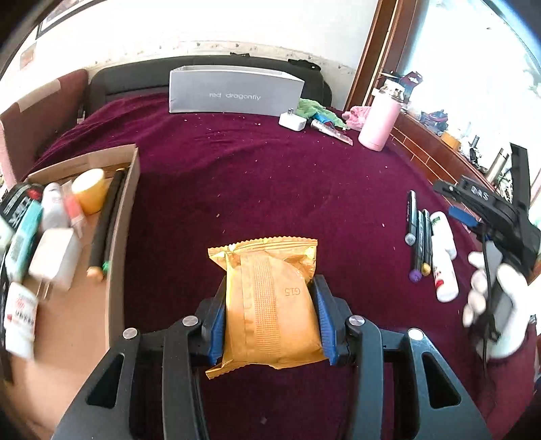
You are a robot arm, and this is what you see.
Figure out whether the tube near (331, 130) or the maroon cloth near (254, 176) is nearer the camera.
the maroon cloth
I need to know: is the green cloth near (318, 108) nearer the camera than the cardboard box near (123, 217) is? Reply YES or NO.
NO
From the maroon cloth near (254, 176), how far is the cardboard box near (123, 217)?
156 mm
